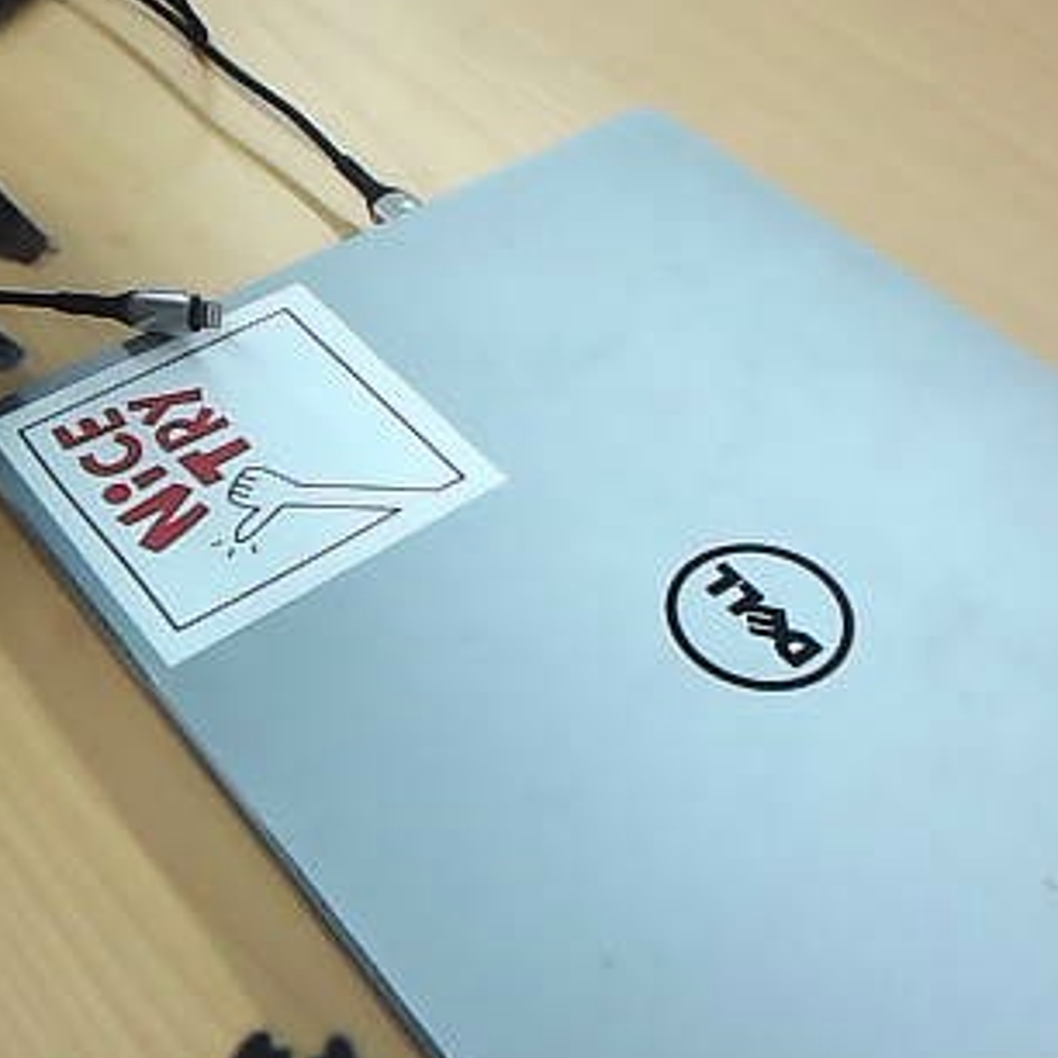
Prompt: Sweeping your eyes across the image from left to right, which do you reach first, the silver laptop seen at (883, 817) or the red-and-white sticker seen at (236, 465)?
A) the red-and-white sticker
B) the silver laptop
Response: A)

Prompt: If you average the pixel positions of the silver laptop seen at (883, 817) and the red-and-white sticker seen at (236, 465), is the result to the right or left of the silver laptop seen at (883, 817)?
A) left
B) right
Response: A)

